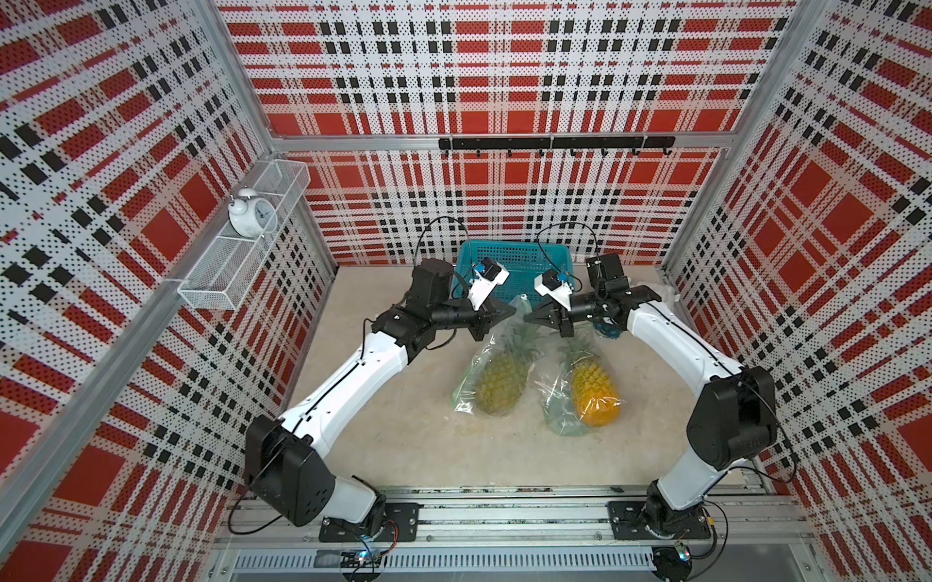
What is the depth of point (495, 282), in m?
0.636
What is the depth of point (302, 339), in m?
1.105
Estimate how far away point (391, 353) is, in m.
0.521
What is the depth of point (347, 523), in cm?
61.2
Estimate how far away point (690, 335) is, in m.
0.541
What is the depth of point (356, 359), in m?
0.501
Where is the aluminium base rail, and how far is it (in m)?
(461, 535), 0.743 m
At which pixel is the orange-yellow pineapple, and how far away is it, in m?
(597, 393), 0.826 m
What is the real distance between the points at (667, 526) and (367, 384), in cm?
62.9
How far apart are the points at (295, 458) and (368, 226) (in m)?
0.874
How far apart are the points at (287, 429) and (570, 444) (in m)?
0.653
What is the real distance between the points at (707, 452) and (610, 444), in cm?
39.8
